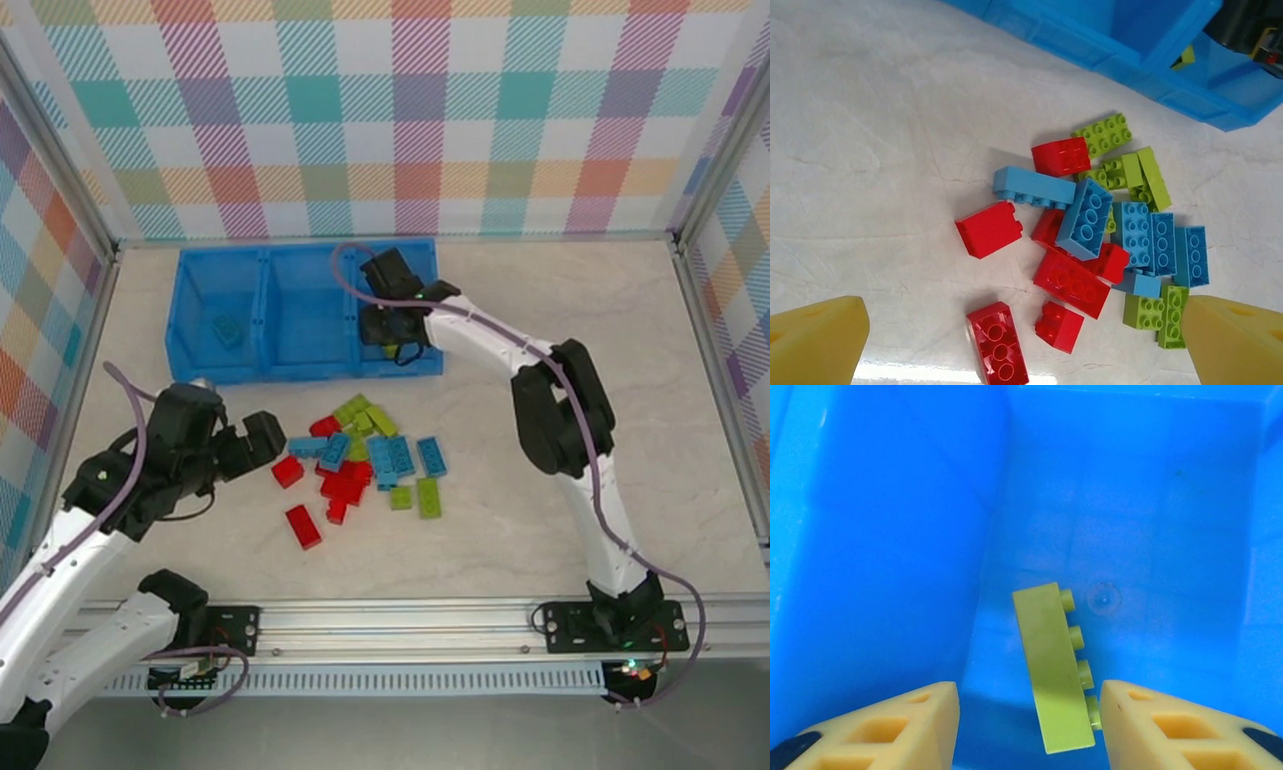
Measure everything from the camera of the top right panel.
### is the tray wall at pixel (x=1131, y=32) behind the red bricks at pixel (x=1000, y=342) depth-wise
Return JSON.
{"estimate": true}

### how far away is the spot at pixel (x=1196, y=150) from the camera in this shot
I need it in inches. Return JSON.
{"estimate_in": 15.0}

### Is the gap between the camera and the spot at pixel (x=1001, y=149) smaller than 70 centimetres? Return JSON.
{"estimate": true}

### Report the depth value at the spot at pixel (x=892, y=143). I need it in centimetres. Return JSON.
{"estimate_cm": 24.3}

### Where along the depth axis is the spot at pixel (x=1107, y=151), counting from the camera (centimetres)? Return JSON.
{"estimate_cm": 32.5}

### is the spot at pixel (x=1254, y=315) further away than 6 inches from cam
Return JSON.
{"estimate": false}

